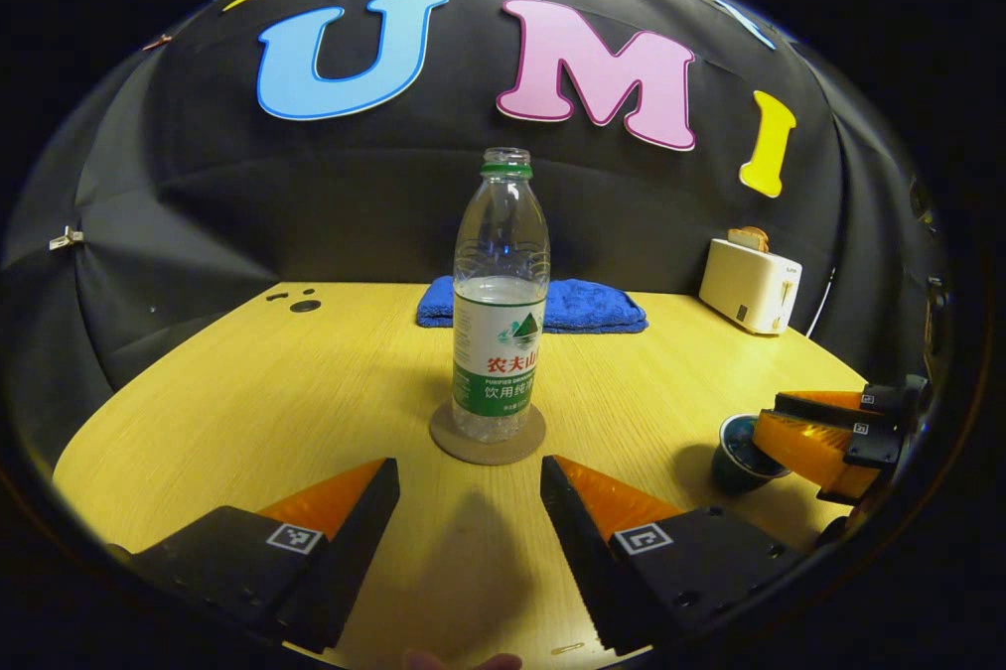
Operator: Let's figure out how wide the printed label at pixel (x=496, y=326) is.
[1] 0.051 meters
[2] 0.025 meters
Robot: [1] 0.051 meters
Operator: Okay, the round brown coaster at pixel (x=469, y=450) versus the blue towel at pixel (x=588, y=306): which one's closer to the camera?
[1] the round brown coaster
[2] the blue towel
Robot: [1] the round brown coaster
Operator: What's the camera's distance to the white toaster at pixel (x=752, y=276)?
[1] 0.806 meters
[2] 0.431 meters
[3] 0.230 meters
Robot: [2] 0.431 meters
